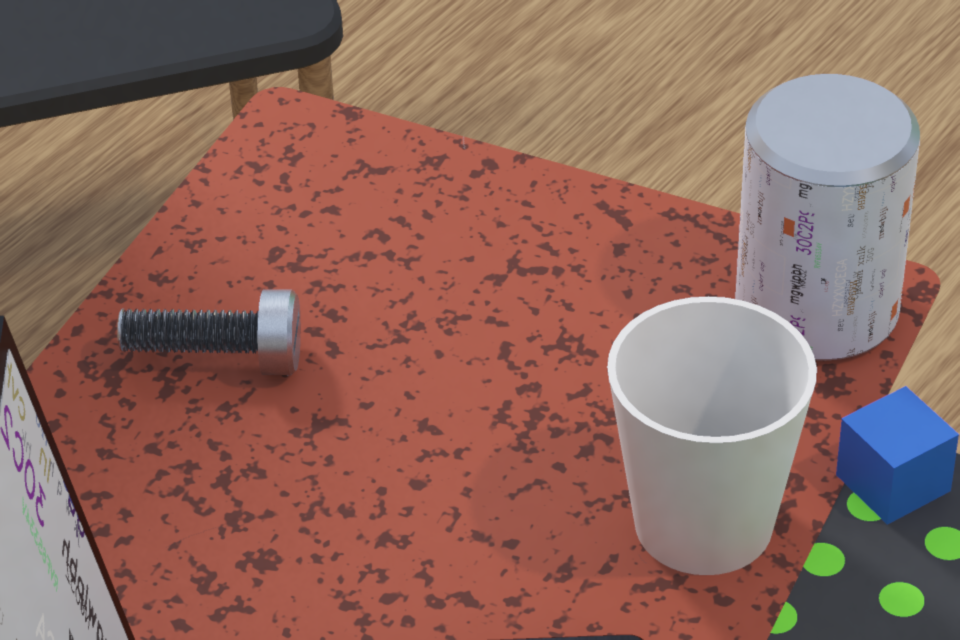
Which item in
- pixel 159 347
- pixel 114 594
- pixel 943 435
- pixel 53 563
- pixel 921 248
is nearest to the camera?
pixel 53 563

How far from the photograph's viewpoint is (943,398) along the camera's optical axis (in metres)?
2.48

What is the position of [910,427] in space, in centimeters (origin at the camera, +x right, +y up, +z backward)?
(17.9, -4.5, -110.8)

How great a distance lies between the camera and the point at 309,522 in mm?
1123

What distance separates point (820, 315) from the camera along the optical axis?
3.814ft

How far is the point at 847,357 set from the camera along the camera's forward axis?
1.18 m

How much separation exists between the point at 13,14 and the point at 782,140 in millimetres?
1184

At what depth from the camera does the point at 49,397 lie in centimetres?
118.1

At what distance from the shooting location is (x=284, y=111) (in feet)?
4.34

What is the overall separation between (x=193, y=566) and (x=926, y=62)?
1.88 m

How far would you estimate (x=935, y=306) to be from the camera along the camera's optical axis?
257.3 centimetres

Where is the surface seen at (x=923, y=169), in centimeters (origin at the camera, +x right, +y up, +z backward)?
(45.3, 15.4, -272.2)

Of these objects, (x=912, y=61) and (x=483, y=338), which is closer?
(x=483, y=338)

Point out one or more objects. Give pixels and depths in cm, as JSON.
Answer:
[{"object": "cup", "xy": [709, 394], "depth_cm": 111.0}, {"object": "block", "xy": [896, 454], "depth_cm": 109.7}]

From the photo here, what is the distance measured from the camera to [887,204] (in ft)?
3.70

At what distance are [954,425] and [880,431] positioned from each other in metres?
1.38

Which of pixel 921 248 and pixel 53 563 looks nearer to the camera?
pixel 53 563

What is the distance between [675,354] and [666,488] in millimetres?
65
